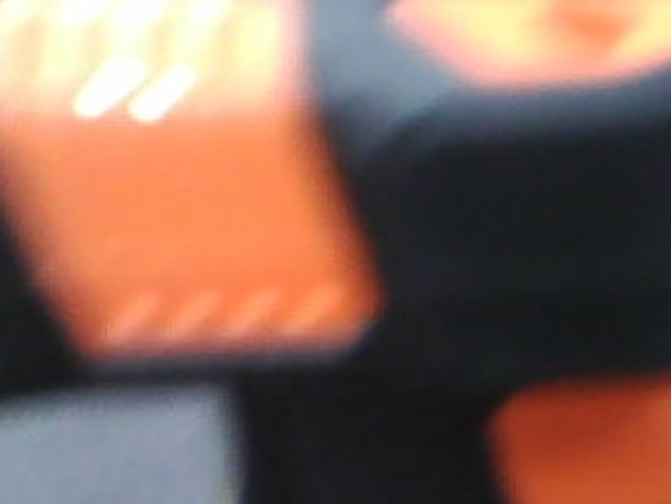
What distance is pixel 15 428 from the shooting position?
0.38m

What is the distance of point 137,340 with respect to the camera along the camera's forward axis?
0.09 m

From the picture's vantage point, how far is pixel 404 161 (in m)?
0.09

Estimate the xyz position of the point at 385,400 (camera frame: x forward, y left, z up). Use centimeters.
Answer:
(11.4, -0.5, -1.5)

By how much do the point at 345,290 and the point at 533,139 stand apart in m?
0.02

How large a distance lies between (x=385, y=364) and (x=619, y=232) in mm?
20

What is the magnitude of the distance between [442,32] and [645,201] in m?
0.02

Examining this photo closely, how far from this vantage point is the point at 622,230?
87 mm

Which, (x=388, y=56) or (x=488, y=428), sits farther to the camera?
(x=488, y=428)

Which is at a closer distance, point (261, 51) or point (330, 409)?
point (261, 51)

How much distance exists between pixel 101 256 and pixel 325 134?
19 mm

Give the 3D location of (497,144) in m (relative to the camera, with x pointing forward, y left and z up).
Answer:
(0.086, -0.012, 0.008)

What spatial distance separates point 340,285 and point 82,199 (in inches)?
0.79

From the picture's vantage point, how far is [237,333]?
92 mm

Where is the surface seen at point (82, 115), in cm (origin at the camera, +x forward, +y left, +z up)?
(8.6, 1.8, 1.0)

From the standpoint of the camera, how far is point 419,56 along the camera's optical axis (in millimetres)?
88

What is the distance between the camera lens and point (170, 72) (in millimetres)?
87

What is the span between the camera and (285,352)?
3.64 inches

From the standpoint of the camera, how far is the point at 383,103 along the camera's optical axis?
8.6 cm
